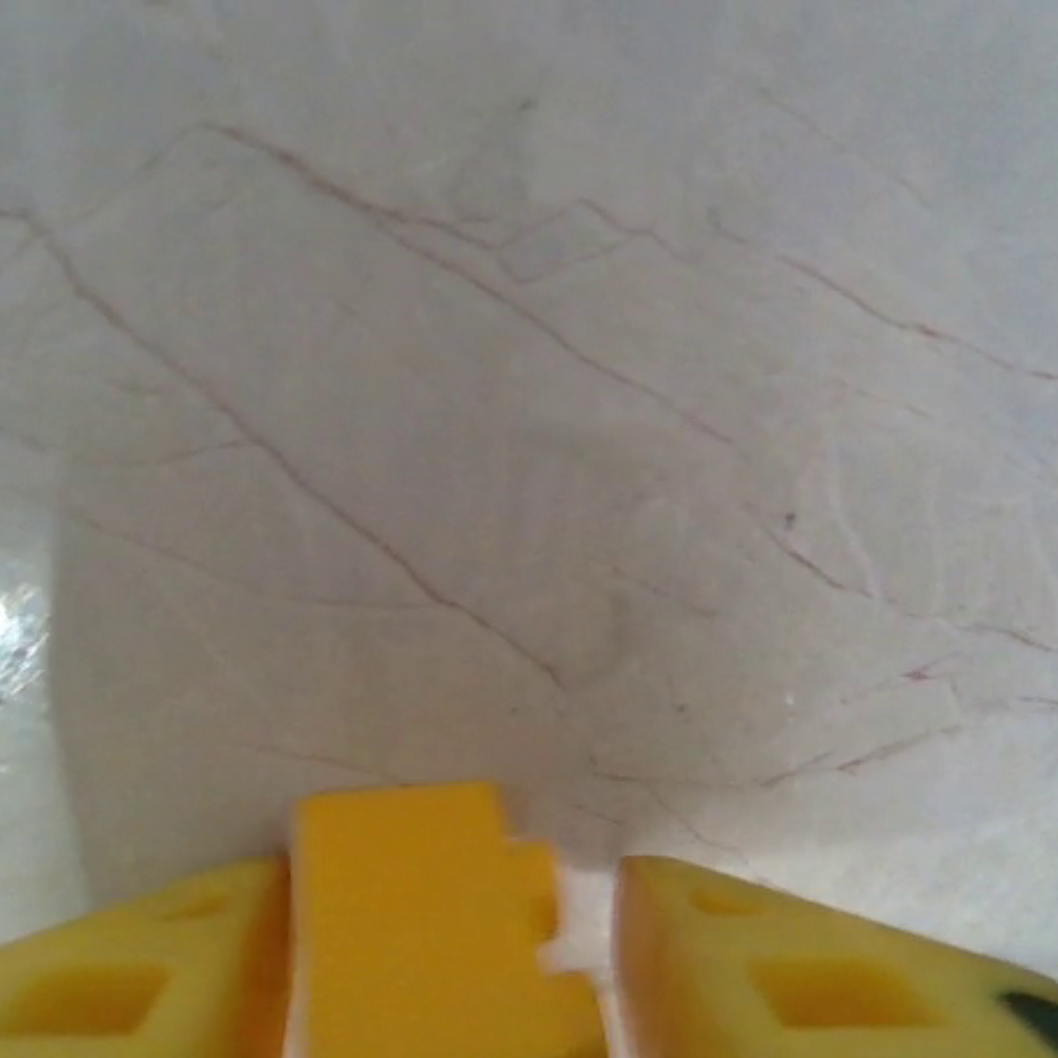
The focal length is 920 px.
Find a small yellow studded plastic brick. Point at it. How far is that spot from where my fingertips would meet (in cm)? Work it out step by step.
Where the fingertips would meet: at (454, 906), depth ~ 9.3 cm
Small yellow studded plastic brick: at (426, 954), depth ~ 7.2 cm
Forward = object depth - fingertip depth = 7.2 - 9.3 = -2.1 cm
Right of the fingertips ~ -0.2 cm
Down from the fingertips ~ -0.4 cm
Distance = sqrt(forward**2 + right**2 + down**2) = sqrt((-2.1)**2 + (-0.2)**2 + (-0.4)**2) = 2.1 cm
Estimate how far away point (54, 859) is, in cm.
8.7
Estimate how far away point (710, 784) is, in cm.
9.6
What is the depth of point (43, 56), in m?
0.06
